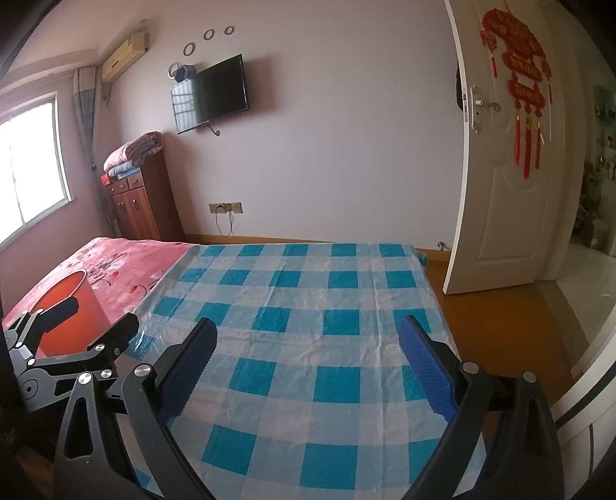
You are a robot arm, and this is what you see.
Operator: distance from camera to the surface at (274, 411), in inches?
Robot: 9.3 inches
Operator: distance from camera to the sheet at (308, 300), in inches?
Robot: 16.1 inches
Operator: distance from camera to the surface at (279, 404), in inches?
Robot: 9.6 inches
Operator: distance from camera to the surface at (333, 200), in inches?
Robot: 60.4 inches
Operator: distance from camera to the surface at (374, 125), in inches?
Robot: 47.4 inches
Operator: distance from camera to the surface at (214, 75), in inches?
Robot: 46.4 inches
